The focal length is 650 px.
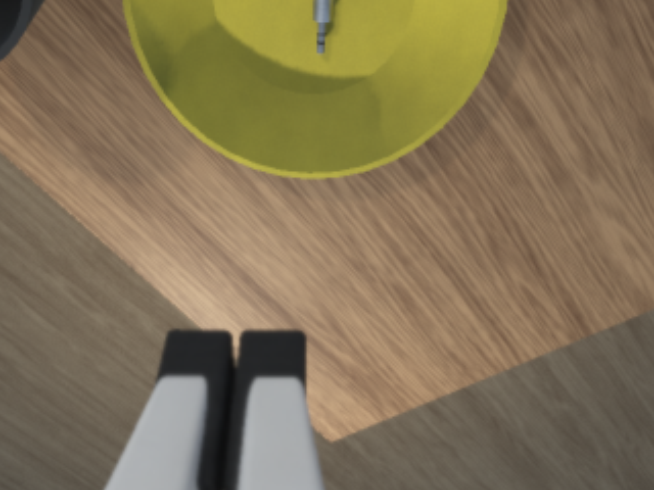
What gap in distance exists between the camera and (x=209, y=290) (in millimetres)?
373

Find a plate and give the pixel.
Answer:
(260, 27)

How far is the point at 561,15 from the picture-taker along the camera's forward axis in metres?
0.279

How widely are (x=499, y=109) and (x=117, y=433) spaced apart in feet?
5.921

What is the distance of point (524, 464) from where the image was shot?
1830 millimetres

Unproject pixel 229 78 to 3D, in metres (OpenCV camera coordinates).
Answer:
(-0.043, -0.073, 0.290)

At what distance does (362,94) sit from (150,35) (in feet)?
0.309

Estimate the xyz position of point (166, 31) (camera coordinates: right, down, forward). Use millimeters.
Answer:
(-67, -88, 271)

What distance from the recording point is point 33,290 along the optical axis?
5.023 feet

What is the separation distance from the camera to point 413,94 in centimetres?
28.6

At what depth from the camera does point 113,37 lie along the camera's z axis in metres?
0.289

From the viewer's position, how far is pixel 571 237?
342mm

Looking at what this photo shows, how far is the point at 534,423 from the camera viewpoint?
1.727 metres
